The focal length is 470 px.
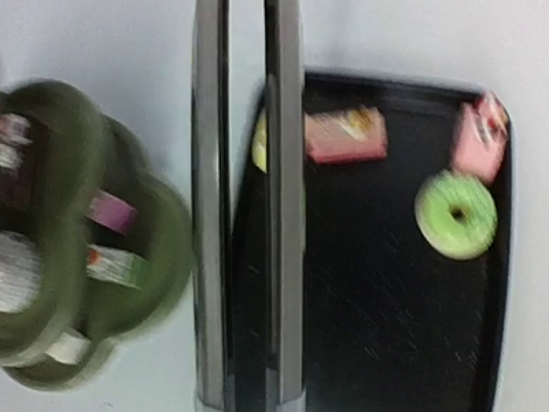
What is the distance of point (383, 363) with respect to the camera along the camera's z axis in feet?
1.215

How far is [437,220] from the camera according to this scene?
0.372m

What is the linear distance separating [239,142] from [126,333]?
0.675 ft

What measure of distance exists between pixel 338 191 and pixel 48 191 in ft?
0.799

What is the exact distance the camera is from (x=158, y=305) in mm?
398

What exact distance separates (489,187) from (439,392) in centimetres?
18.1

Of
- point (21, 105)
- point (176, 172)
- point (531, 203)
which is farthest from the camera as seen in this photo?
point (176, 172)

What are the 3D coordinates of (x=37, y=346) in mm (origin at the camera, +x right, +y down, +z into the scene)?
(-156, 91, 274)

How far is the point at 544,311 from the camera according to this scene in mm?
362

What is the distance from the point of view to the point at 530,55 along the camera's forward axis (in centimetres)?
43.6

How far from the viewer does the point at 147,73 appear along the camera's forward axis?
1.605ft

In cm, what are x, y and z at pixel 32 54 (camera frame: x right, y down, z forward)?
(-30.7, -19.8, 53.0)

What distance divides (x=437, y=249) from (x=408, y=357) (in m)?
0.094

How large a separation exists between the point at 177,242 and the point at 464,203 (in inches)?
9.91

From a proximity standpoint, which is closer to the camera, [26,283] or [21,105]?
[26,283]

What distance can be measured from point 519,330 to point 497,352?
4.2 centimetres

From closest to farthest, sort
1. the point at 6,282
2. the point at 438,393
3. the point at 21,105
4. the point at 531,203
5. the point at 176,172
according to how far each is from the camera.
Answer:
the point at 6,282 → the point at 21,105 → the point at 438,393 → the point at 531,203 → the point at 176,172

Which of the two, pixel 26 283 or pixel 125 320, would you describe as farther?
pixel 125 320

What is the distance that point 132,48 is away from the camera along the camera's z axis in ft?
1.651

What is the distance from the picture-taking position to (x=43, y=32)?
539 mm

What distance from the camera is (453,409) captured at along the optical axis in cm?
35.0

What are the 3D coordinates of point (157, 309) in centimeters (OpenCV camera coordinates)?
(-10.3, 9.0, 39.7)

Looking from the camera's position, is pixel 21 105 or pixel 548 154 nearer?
pixel 21 105
